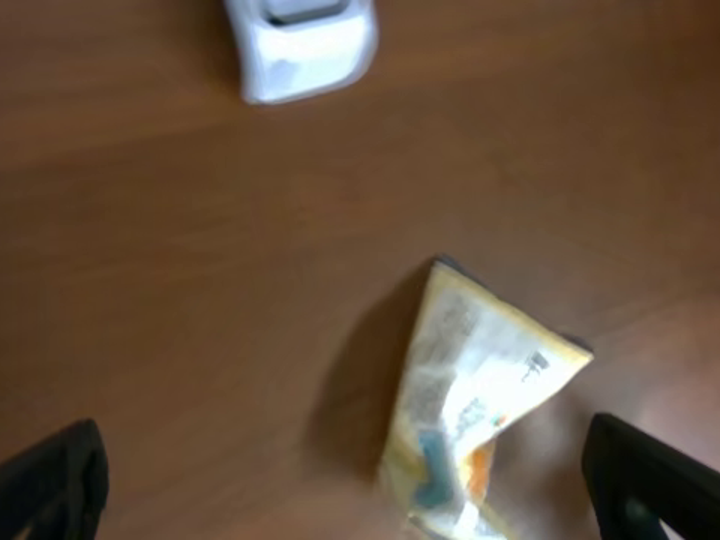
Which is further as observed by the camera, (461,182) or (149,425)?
(461,182)

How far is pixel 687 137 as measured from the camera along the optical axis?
0.52 meters

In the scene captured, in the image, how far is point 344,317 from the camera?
37.7 centimetres

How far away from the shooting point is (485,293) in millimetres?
384

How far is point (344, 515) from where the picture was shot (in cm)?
36.2

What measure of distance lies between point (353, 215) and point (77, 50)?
0.745 ft

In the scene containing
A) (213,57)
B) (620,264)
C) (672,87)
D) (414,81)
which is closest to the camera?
(213,57)

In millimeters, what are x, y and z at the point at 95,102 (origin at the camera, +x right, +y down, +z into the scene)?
(-184, -117, 333)

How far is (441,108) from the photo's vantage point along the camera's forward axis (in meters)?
0.42

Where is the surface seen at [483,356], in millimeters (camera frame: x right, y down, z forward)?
(87, 60, 344)

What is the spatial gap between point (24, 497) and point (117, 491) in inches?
11.49

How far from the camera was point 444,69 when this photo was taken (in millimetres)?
426

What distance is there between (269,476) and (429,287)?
0.19 meters

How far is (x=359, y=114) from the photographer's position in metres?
0.40

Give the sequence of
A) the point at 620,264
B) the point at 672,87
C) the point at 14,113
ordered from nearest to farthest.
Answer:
1. the point at 14,113
2. the point at 620,264
3. the point at 672,87

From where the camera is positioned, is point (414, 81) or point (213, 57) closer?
point (213, 57)

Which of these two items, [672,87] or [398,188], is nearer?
[398,188]

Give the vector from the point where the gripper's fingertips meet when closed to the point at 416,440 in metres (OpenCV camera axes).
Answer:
(0.042, 0.084, 0.244)

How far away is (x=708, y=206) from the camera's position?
516 millimetres

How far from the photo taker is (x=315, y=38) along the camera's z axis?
1.064 feet

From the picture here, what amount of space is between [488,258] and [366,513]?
0.749ft

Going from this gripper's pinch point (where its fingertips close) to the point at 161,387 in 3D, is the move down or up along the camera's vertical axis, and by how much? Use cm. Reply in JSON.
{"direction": "down", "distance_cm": 4.7}

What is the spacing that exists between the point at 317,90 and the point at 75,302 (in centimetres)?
23.5

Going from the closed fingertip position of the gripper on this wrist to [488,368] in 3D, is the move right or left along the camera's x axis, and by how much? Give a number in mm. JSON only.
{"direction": "right", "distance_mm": 92}

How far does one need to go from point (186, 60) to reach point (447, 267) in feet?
0.84

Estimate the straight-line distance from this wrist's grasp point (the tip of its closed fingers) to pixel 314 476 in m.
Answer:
0.29

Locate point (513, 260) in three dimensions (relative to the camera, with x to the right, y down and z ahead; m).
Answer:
(0.135, -0.009, 0.431)
